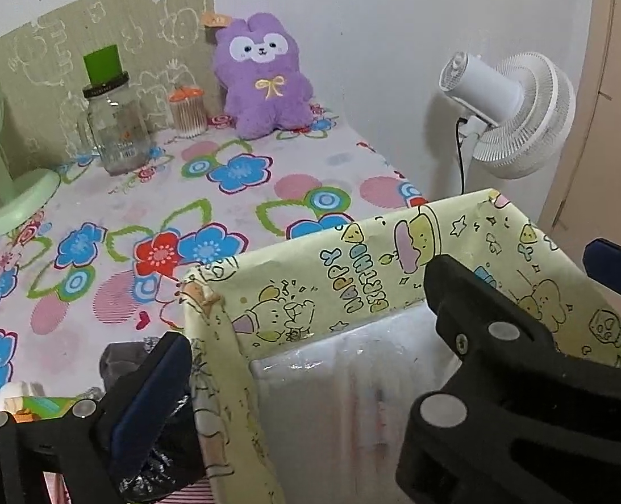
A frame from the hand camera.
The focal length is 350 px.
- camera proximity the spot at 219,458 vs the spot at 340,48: the spot at 219,458
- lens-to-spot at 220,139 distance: 504 mm
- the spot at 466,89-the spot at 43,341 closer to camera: the spot at 43,341
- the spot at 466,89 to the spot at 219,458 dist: 655 mm
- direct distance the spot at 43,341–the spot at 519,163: 758 mm
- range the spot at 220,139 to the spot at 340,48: 300 mm
